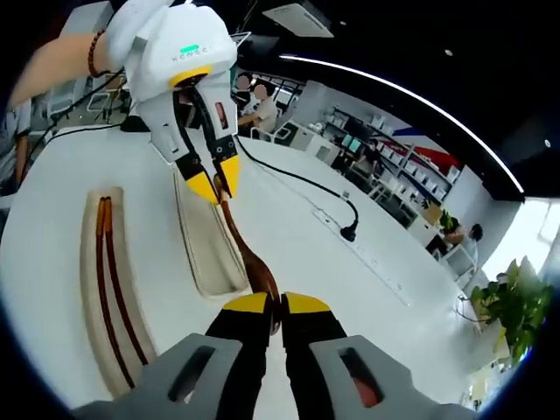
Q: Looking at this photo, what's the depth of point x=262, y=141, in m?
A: 0.745 m
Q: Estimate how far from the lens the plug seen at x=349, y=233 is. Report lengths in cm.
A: 36.0 cm
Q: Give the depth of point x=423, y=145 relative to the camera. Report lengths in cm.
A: 335.8 cm
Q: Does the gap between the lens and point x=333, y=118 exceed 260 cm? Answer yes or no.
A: yes
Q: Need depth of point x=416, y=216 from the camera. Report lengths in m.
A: 2.032 m
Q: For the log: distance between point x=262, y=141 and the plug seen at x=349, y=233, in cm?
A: 55.6 cm
